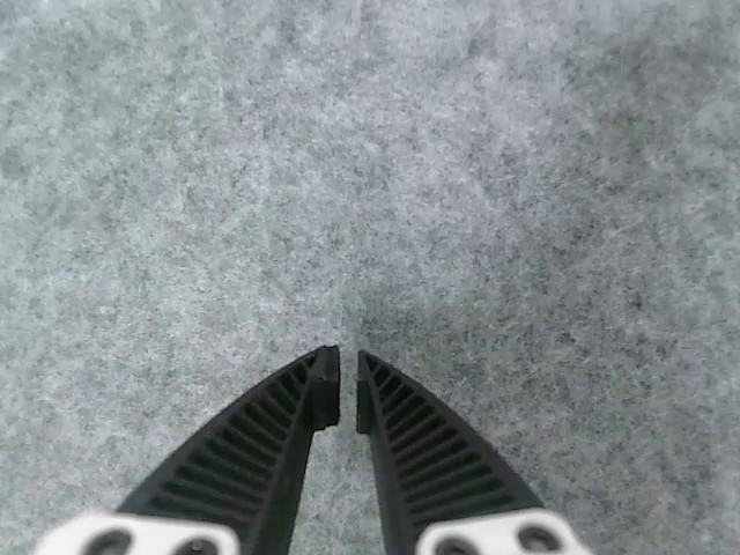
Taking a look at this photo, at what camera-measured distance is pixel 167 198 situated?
14.8 cm

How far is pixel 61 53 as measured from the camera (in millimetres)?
154

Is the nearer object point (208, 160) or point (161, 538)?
point (161, 538)

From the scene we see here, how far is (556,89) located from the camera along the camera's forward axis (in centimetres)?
14.4

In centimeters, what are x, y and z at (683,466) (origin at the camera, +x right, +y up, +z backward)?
(7.7, -4.8, -13.3)

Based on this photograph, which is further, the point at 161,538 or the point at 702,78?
the point at 702,78

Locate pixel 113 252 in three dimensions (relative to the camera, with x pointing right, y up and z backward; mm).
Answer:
(-75, 7, -147)

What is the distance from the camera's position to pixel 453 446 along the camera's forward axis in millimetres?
97

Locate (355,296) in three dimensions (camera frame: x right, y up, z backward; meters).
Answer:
(-0.007, -0.005, -0.141)

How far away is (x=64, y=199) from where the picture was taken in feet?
0.490

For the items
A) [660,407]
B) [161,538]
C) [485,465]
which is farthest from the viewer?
[660,407]

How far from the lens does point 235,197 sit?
14.6 cm

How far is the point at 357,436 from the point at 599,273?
0.253ft

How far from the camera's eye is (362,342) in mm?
140

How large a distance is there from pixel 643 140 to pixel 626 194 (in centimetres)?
1.6

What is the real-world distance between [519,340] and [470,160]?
51 mm

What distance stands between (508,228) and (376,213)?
0.036m

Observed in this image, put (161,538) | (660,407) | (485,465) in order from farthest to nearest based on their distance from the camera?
(660,407), (485,465), (161,538)

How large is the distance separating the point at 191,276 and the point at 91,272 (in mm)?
28

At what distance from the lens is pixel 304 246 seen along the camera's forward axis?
0.472ft

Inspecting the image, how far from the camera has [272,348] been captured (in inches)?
5.56

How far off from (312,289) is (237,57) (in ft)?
0.233

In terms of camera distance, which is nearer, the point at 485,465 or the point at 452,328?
the point at 485,465
